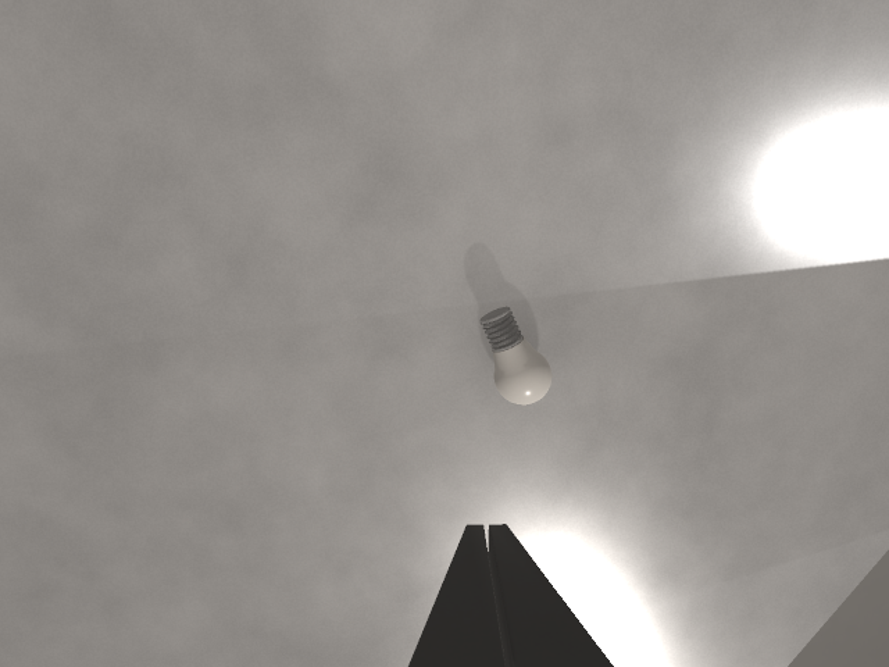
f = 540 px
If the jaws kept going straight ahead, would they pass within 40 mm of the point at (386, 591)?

no

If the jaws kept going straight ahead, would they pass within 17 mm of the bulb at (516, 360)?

no

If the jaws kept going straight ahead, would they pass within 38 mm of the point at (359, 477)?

no

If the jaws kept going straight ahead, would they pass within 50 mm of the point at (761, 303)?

no

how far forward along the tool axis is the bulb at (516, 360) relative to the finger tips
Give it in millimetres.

67 mm

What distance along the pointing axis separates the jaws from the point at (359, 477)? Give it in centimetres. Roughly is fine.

9 cm

